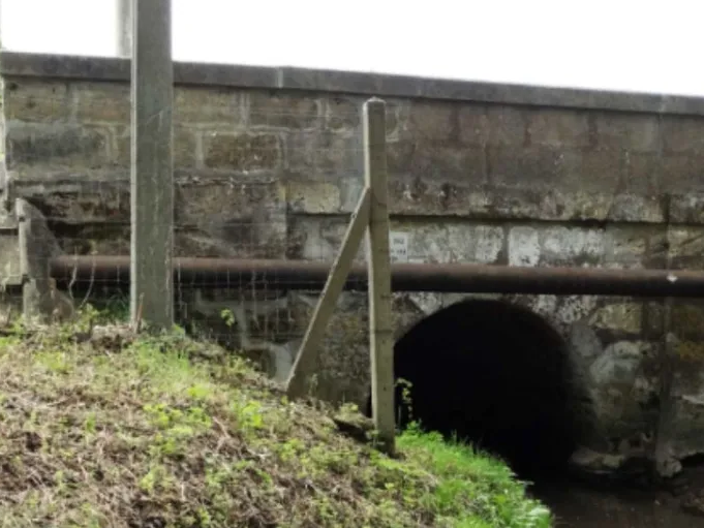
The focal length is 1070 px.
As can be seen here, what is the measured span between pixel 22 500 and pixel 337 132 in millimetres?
4770

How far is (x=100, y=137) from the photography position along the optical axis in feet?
24.7

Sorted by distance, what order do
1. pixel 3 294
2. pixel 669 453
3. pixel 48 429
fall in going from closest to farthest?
pixel 48 429, pixel 3 294, pixel 669 453

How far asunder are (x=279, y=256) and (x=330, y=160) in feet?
2.63

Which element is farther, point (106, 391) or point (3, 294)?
point (3, 294)

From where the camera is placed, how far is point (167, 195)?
638cm

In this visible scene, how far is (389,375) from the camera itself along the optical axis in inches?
234

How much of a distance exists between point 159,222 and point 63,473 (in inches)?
108

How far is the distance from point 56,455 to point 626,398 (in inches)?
224

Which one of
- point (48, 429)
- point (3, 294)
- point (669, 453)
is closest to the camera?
point (48, 429)

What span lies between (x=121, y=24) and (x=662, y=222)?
22.2 ft

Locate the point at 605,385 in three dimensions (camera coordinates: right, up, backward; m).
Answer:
(2.06, -0.99, -8.54)

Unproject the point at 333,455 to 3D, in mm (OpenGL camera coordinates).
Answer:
(-89, -917, -5124)

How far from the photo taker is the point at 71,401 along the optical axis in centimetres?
462

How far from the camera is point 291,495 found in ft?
14.7

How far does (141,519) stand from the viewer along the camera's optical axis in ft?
12.5

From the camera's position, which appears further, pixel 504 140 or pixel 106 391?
pixel 504 140

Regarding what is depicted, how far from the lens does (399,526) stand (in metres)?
4.83

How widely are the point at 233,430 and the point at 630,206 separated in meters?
4.60

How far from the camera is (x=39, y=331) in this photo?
5.87 metres

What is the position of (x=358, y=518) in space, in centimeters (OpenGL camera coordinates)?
(3, -111, -465)

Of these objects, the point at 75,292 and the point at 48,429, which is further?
the point at 75,292

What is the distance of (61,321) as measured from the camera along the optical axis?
21.4 feet
